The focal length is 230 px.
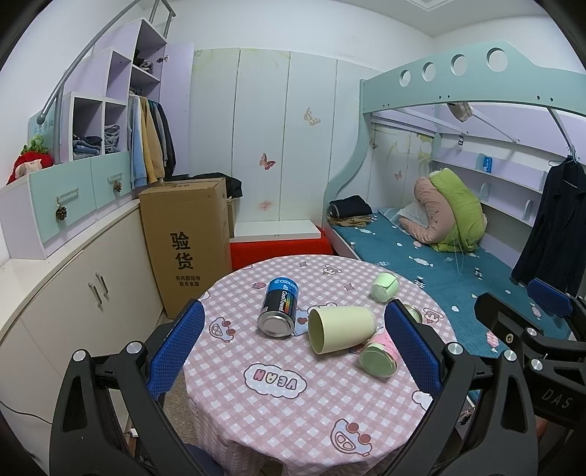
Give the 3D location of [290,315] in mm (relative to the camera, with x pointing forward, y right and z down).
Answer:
(376, -4, 132)

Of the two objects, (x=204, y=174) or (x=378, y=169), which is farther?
(x=378, y=169)

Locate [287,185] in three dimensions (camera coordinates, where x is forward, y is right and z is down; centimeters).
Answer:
(184.2, -4.5, -43.6)

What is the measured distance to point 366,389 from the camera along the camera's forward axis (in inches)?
11.08

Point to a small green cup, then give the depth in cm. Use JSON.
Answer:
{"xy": [384, 286], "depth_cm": 46.2}

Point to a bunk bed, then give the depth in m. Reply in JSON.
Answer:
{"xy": [440, 264], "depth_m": 1.220}

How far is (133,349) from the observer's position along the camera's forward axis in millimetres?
61

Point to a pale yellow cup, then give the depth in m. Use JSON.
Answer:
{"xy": [342, 328], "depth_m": 0.331}

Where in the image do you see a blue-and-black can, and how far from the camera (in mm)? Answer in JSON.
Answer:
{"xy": [278, 307], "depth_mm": 377}

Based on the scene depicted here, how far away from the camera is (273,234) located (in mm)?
1666

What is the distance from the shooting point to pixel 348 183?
6.280 feet

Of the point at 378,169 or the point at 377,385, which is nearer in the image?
the point at 377,385

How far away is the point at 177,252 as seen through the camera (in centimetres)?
112.3

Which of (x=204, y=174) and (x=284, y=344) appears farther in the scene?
(x=204, y=174)

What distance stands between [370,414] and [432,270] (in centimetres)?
115.6

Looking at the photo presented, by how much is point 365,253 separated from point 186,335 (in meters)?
1.36

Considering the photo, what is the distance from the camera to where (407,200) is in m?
2.09

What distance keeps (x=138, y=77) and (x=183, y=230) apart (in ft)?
3.77

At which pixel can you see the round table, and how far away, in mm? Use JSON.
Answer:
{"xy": [293, 414], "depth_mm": 247}

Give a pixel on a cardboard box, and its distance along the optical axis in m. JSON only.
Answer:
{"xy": [187, 242], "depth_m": 1.113}

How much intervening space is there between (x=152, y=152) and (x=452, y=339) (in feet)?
5.15

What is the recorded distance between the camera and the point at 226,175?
1.66 metres

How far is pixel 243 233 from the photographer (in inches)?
65.25
